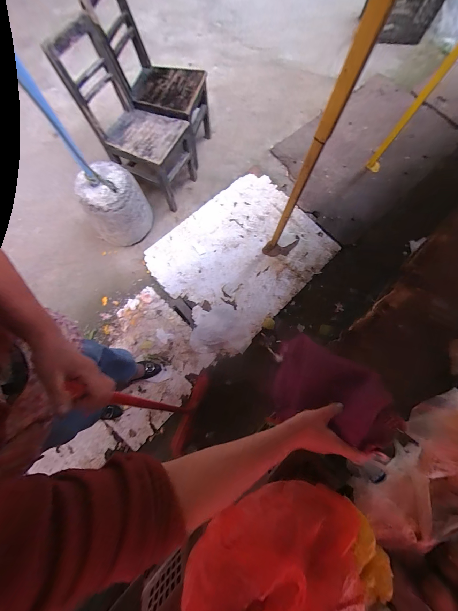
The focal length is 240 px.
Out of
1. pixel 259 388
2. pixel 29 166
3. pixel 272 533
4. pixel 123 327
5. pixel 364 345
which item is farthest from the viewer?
pixel 29 166

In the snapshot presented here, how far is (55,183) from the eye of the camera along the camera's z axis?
5.271 ft

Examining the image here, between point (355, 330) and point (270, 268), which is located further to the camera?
point (270, 268)

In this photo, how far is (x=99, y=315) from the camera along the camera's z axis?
1.281 meters

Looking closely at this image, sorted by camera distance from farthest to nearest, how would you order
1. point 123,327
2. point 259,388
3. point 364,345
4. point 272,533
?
point 123,327
point 259,388
point 364,345
point 272,533

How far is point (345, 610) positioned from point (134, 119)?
1.802 meters

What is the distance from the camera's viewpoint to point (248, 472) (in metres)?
0.334

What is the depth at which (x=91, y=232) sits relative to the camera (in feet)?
4.725

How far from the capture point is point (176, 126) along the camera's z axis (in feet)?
4.041

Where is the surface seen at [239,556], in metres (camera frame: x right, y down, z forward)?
(0.015, 0.363, 0.349)

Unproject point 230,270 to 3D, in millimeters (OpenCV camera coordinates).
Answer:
(7, -199, 1369)

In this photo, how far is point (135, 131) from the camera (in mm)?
1235

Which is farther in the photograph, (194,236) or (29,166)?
(29,166)

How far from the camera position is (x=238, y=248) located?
140.9cm

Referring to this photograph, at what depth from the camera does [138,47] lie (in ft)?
4.260

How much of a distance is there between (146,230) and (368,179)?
1.446 m

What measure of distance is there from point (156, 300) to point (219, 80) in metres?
1.796

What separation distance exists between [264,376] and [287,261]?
0.659 metres

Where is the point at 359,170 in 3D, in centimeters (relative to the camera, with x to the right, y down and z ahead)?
(84.3, -87.0, 155.6)

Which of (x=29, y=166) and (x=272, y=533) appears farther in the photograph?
(x=29, y=166)

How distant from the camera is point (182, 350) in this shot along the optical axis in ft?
4.009

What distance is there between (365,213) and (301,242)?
455 mm

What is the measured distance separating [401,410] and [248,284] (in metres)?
0.957
